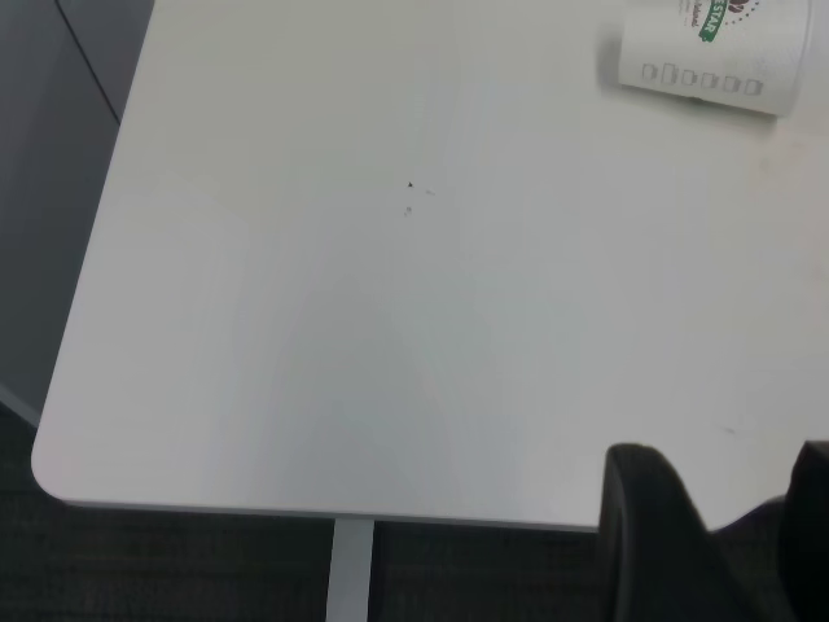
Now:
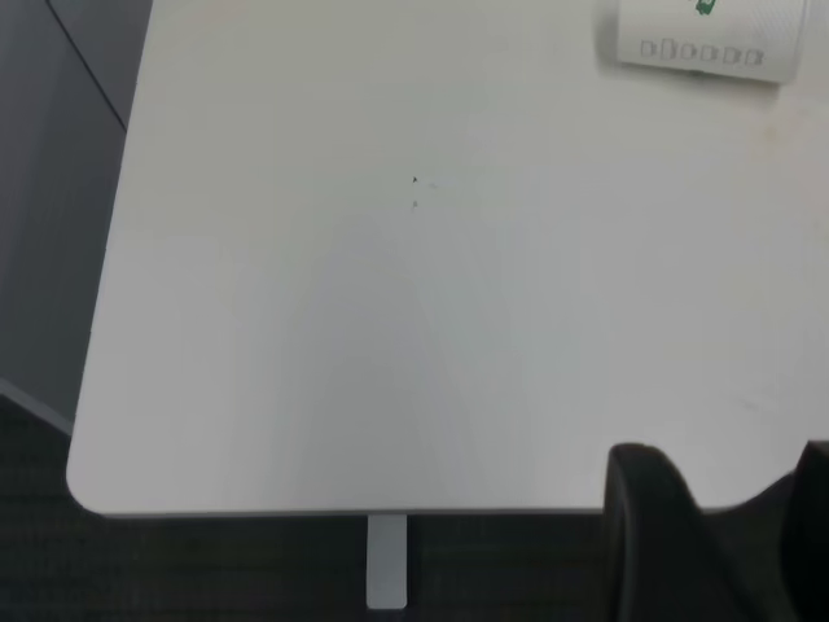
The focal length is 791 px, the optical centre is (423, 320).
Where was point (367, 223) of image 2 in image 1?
[358, 224]
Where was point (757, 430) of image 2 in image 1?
[738, 456]
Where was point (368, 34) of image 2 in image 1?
[372, 38]
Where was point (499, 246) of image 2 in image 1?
[490, 256]
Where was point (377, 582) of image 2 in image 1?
[338, 598]
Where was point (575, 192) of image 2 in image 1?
[569, 208]
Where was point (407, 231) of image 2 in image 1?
[398, 235]
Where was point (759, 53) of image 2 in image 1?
[759, 84]
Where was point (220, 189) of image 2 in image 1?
[212, 180]
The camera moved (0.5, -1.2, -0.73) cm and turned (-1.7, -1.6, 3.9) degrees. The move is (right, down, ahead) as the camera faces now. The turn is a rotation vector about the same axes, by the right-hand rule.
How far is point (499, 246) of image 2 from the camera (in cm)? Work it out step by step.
In image 1: (490, 256)
Lens distortion: small
Without the rotation = (490, 256) rotated by (1.7, 1.6, -3.9) degrees = (507, 227)
Parallax in y = 227 - 246 = -19 px
Pixels from centre = 227 - 320 = -93 px
Depth = (focal length · move down - pixels from centre · move ahead) / parallax = (791 · (-1.2) - (-93) · (-0.73)) / (-19) = (-949.2 - 67.89) / (-19) = -1017.09 / (-19) = 53.5 cm
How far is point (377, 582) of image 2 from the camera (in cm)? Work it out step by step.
In image 1: (338, 598)
Lens distortion: small
Without the rotation = (338, 598) rotated by (1.7, 1.6, -3.9) degrees = (379, 576)
Parallax in y = 576 - 582 = -6 px, too small to triangulate
Depth ≈ 120.9 cm
